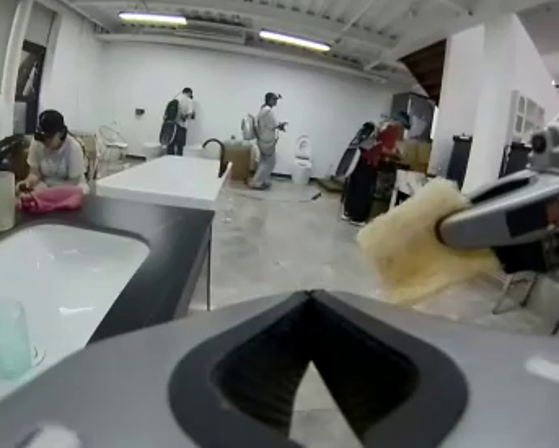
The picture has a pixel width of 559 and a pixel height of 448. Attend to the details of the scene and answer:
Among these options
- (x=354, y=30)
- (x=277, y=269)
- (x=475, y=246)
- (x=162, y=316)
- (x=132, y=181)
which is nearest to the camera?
(x=475, y=246)

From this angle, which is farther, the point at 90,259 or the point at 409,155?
the point at 409,155

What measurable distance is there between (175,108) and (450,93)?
4.35 meters

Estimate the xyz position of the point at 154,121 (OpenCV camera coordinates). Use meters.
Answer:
(-2.465, -1.883, 4.239)

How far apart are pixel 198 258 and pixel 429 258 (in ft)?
1.30

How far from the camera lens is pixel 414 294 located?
0.17 metres

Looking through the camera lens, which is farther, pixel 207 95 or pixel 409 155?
pixel 207 95

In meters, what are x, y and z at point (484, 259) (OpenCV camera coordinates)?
(0.143, 0.032, 0.144)

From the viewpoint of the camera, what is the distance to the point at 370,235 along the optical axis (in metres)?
0.19

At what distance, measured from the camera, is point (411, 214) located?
0.17m

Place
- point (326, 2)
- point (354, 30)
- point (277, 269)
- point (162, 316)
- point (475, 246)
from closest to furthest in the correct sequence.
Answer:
point (475, 246)
point (162, 316)
point (277, 269)
point (326, 2)
point (354, 30)

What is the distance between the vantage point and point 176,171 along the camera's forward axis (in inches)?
72.75

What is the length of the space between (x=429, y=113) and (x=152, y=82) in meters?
4.96

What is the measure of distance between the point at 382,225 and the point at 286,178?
4.74m

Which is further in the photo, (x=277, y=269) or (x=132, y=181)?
(x=277, y=269)

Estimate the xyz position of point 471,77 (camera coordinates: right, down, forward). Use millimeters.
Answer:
(2327, -1684, 2104)

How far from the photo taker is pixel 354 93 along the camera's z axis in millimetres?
4249

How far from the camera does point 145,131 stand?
14.058 ft

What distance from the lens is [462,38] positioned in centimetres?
204.3

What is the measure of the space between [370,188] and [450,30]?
2233 mm

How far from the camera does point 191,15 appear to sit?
3.12 metres

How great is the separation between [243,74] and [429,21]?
326.3cm

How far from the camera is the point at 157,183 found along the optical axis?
57.68 inches
